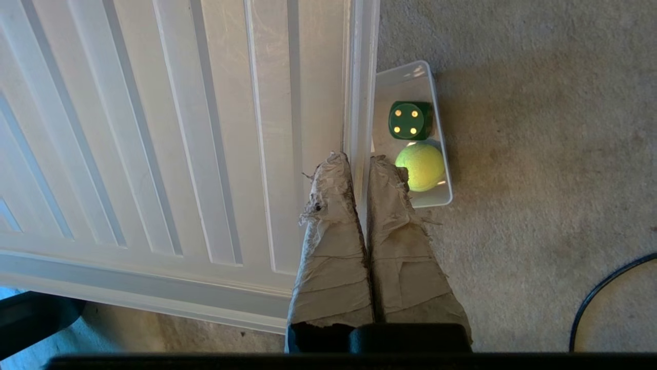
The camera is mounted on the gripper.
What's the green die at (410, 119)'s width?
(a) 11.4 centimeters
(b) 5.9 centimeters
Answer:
b
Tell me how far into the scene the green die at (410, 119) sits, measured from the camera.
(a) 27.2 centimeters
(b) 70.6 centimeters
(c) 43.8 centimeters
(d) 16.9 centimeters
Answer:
c
